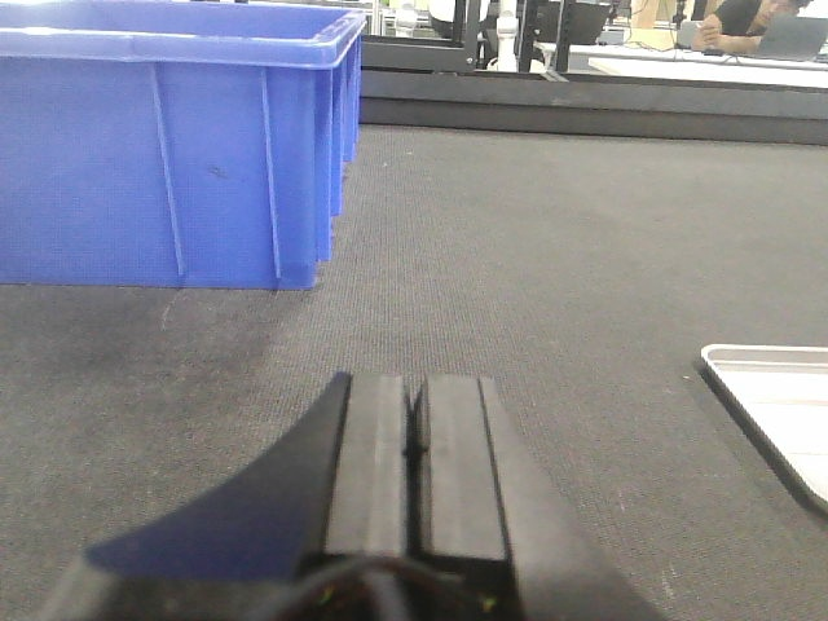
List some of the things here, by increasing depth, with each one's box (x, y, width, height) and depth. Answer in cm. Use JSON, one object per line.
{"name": "white tray", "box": [701, 344, 127, 167], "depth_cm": 37.5}
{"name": "blue plastic bin", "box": [0, 0, 364, 289], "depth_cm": 39.7}

